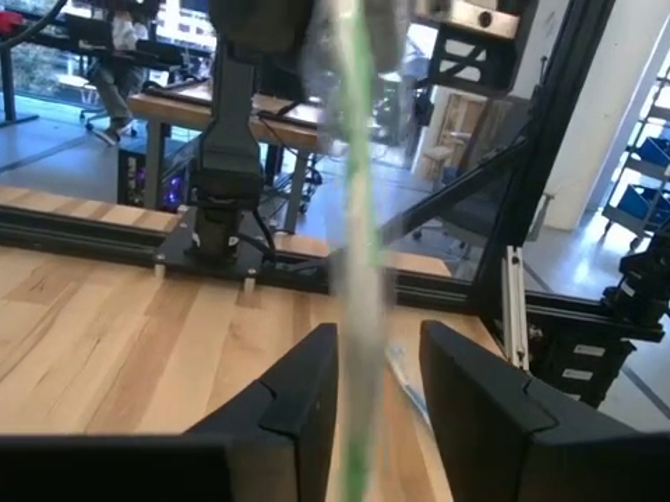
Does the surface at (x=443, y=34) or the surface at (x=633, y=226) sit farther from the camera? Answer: The surface at (x=633, y=226).
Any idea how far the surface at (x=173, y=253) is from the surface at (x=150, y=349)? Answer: 0.162 meters.
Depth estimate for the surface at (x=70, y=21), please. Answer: 3.514 meters.
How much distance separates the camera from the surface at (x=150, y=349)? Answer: 0.415 meters.
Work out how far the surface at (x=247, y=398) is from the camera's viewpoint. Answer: 0.067 meters.
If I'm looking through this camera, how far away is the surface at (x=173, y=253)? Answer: 0.550 meters.
